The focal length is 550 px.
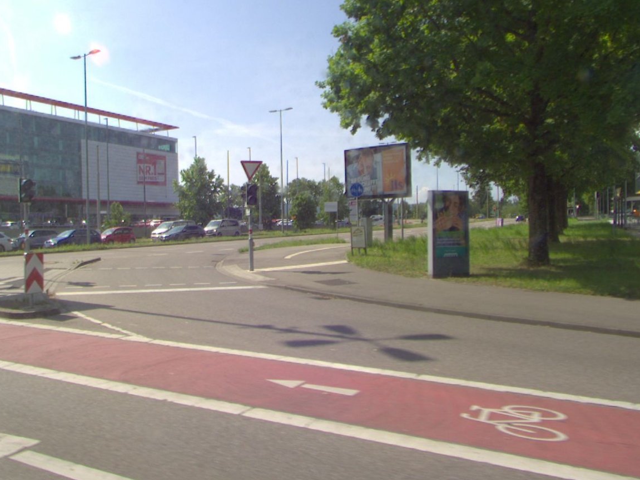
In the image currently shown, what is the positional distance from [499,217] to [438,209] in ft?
148

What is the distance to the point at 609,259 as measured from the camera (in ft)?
69.3

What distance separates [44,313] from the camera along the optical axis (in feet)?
31.5

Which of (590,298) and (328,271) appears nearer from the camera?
(590,298)

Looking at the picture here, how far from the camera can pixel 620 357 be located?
768 cm

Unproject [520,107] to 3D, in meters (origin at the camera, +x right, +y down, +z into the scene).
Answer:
(6.22, -4.03, 18.39)

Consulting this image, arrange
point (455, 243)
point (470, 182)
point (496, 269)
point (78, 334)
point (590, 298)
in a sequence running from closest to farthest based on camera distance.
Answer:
point (78, 334) → point (590, 298) → point (455, 243) → point (496, 269) → point (470, 182)

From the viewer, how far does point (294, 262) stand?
876 inches

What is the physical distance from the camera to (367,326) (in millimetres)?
9516

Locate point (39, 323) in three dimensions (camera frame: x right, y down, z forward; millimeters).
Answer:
(-4802, 1387, 8774)

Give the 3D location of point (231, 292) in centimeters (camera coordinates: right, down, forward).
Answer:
(-229, 131, 1387)

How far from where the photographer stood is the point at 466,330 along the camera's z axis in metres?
9.41

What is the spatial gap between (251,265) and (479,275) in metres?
9.18

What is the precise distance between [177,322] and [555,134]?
12566 mm

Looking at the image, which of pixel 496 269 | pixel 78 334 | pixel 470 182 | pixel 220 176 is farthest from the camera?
pixel 220 176

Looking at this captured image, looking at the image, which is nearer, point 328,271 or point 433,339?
point 433,339

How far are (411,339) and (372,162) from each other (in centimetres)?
2365

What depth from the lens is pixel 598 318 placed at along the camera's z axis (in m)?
10.2

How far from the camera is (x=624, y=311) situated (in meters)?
10.9

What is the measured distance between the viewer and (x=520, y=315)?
1044 cm

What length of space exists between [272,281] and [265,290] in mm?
1982

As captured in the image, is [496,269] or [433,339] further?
[496,269]

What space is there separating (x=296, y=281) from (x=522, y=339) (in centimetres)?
843
